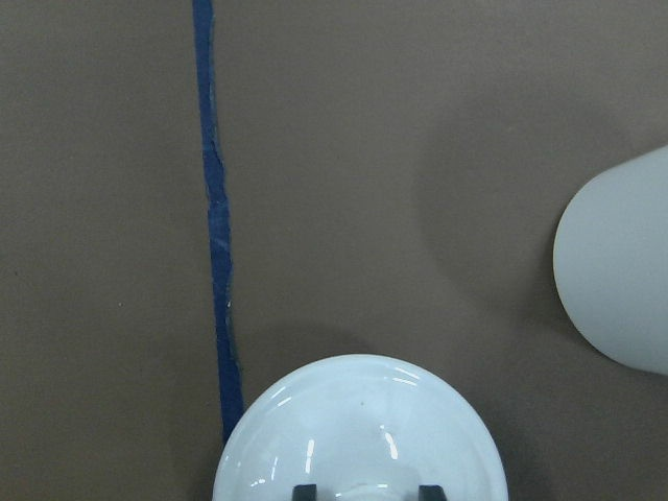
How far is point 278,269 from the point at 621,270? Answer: ~13.7 cm
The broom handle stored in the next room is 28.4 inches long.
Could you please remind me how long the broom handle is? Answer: 28.4 inches
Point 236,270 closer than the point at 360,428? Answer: Nope
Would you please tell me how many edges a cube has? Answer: A cube has twelve edges.
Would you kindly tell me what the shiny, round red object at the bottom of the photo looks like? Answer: It's actually white, round and glossy.
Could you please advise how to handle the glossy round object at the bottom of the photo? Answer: Please grip it gently by its rim, as its smooth surface could be slippery.
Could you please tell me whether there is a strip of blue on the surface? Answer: Yes, a blue strip runs along the surface.
